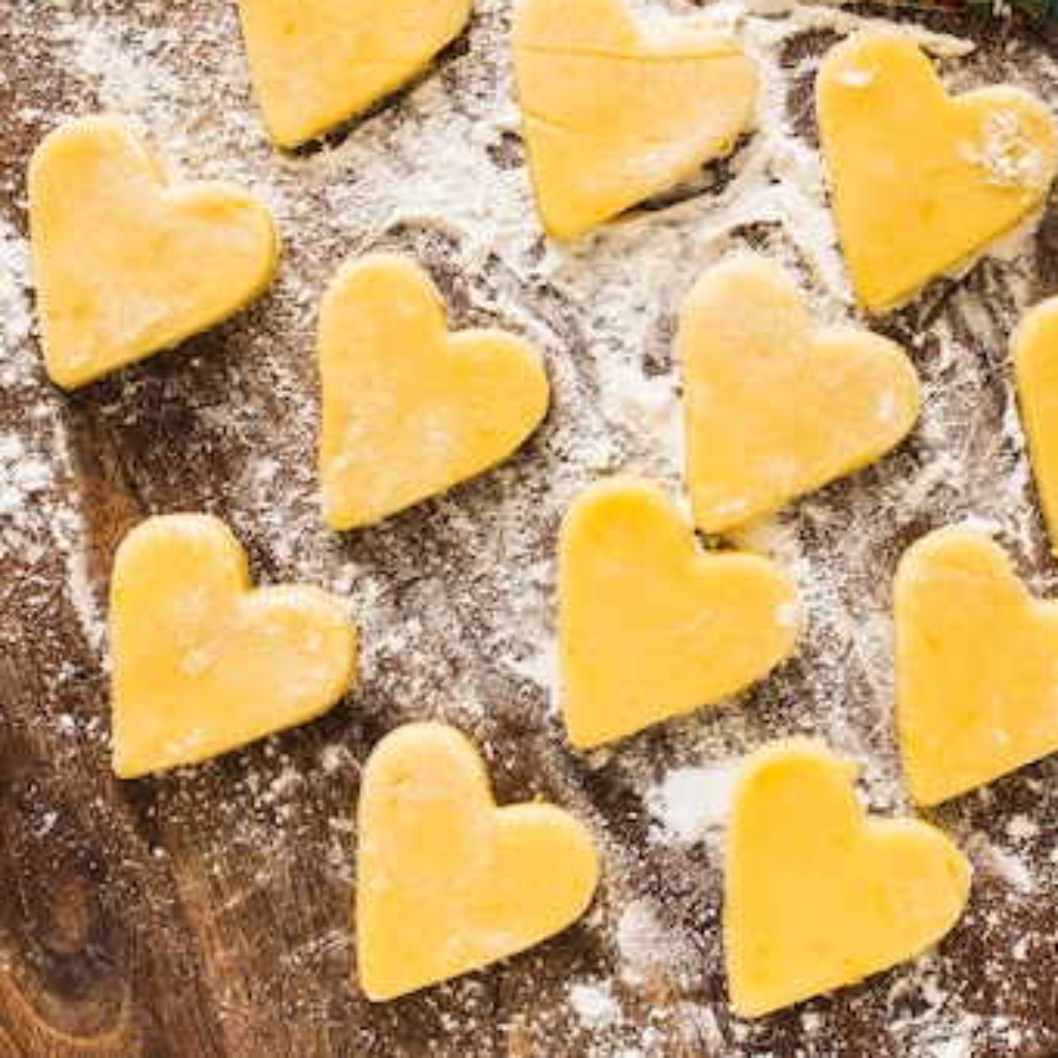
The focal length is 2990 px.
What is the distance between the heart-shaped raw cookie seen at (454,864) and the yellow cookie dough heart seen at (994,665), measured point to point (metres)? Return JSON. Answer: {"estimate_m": 0.125}
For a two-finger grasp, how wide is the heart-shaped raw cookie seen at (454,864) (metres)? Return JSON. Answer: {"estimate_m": 0.054}
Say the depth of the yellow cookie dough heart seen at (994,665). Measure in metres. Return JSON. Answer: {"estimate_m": 0.652}
